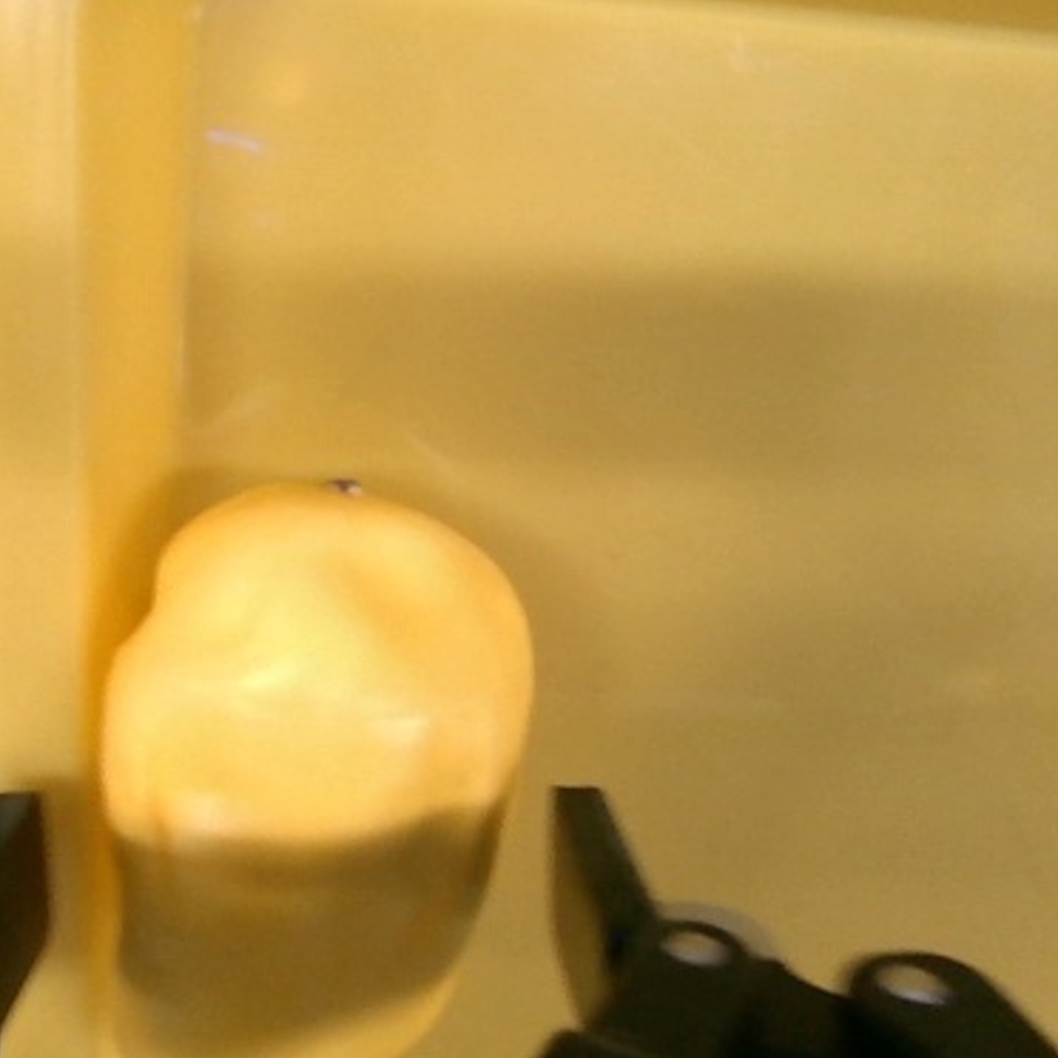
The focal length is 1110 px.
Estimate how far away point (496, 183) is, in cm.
16.2
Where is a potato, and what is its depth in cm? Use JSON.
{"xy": [314, 755], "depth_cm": 13.6}
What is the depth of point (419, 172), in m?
0.16
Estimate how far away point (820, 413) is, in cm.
17.9
